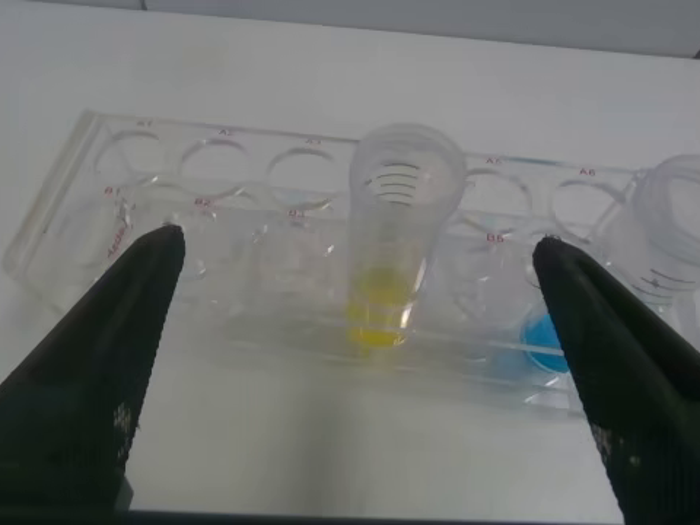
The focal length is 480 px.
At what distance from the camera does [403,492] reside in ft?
0.638

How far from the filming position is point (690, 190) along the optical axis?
0.128 meters

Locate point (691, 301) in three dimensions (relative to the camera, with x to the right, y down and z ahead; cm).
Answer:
(16.9, 1.9, 24.5)

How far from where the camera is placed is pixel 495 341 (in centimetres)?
21.6

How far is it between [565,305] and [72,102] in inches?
12.53

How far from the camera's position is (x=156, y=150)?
27.9 cm

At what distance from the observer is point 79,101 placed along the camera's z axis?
297 millimetres

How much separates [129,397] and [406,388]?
0.150m

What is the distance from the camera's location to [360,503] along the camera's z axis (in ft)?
0.627

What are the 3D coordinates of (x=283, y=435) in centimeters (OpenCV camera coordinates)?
(-2.9, 7.5, 20.3)

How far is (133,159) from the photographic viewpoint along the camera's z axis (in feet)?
0.900

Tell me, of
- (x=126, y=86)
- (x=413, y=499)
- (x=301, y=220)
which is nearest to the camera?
(x=413, y=499)

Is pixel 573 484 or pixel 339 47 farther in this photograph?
pixel 339 47

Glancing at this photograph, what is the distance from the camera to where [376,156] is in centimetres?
13.3

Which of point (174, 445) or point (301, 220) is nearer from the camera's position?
point (174, 445)

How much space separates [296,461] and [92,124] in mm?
238

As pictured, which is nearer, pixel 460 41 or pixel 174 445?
pixel 174 445

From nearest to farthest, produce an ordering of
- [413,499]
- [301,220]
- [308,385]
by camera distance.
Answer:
1. [413,499]
2. [308,385]
3. [301,220]

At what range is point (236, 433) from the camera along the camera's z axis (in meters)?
0.202

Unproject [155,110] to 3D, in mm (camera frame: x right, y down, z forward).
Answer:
(-125, -98, 296)

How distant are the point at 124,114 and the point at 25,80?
8.2cm

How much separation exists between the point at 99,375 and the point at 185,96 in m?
0.269
